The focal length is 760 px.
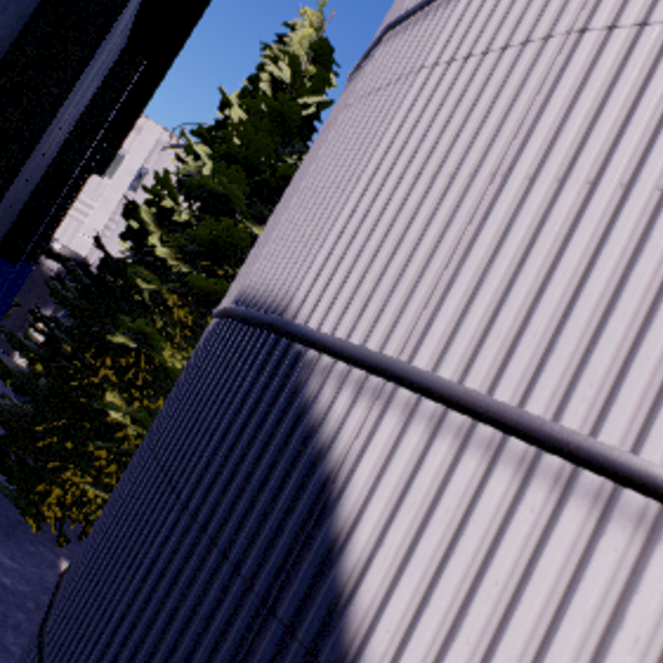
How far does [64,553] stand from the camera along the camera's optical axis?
1716 centimetres

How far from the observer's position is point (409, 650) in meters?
3.32

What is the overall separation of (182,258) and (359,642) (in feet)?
51.6

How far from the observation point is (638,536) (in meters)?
2.90

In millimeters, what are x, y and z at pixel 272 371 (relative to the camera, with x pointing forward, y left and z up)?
(5073, 409, -246)

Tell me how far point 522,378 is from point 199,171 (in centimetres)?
1810

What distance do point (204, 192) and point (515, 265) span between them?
1584cm

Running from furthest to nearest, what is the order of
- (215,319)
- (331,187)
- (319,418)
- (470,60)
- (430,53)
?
(215,319) > (331,187) > (430,53) > (470,60) > (319,418)

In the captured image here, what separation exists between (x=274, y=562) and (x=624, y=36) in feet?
11.0

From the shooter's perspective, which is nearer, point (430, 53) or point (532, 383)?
point (532, 383)

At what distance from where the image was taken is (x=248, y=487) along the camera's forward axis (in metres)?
4.61

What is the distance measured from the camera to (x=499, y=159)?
424 cm

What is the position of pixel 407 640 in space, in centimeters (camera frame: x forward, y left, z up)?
(334, -31, -128)

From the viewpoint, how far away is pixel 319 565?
384 cm

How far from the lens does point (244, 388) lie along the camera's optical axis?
207 inches

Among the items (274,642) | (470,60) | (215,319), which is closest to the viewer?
(274,642)

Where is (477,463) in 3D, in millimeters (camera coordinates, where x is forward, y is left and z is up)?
(3478, -640, -570)

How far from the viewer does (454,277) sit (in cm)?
406

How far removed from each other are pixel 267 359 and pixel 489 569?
2383mm

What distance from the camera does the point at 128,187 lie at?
135 feet

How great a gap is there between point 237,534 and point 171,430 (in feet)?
6.67

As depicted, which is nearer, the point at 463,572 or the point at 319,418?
the point at 463,572

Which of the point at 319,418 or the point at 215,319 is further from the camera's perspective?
the point at 215,319
